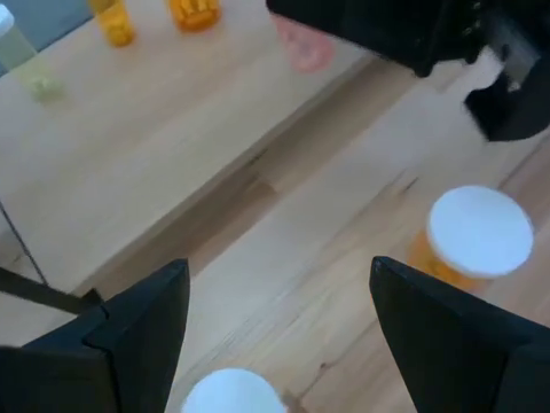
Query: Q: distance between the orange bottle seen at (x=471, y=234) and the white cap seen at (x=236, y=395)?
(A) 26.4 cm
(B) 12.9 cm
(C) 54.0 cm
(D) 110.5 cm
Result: B
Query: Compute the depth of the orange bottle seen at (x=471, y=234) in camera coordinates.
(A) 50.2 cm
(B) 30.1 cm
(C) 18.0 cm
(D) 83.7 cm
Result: C
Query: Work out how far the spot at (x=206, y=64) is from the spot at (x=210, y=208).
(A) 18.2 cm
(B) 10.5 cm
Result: B
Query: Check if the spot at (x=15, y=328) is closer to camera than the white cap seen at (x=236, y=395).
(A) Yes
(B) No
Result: B
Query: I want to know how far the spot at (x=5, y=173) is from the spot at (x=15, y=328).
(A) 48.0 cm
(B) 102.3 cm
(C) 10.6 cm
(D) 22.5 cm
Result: C
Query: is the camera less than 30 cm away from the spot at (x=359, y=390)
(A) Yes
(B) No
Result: A
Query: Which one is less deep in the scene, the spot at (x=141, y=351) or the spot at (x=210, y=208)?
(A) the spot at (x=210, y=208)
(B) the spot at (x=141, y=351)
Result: B
